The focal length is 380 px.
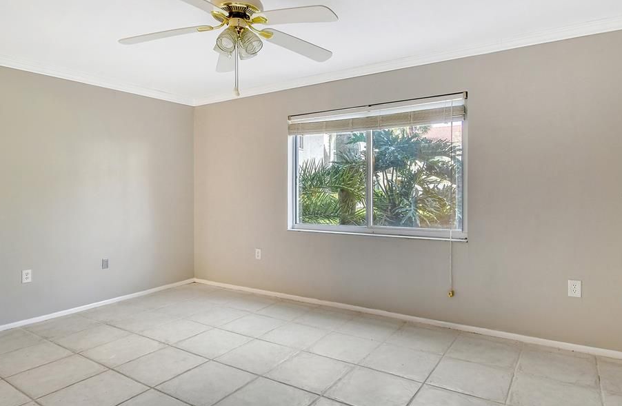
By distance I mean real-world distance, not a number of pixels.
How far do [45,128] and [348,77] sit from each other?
2.79 meters

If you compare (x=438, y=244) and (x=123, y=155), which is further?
(x=123, y=155)

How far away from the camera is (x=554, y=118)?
106 inches

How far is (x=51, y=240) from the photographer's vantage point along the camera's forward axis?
3.44m

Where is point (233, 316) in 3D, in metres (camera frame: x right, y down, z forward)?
(-0.70, 1.03, 3.46)

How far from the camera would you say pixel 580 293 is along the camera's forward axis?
2658mm

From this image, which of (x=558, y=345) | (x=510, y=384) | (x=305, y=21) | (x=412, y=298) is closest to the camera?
(x=305, y=21)

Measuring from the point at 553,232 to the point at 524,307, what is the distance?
1.95 feet

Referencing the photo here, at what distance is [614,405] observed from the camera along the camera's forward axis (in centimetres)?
202

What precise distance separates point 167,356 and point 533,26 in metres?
3.39

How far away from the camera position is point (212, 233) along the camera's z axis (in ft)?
15.1

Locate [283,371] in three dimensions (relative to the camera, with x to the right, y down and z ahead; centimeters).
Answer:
(-17, 107, 243)

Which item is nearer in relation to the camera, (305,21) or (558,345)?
(305,21)

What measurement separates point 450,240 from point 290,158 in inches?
71.3

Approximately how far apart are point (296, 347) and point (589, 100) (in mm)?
2665

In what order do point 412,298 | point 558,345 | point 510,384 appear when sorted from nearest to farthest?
point 510,384 → point 558,345 → point 412,298

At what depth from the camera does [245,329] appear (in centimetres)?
313

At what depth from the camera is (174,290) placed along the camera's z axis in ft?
14.3

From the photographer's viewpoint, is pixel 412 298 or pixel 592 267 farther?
pixel 412 298

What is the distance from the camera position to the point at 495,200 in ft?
9.60

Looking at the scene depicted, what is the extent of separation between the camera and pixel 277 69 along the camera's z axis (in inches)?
138

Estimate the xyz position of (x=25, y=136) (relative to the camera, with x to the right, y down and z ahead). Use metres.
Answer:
(-2.45, -0.57, 3.24)

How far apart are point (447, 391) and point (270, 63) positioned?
9.14 ft
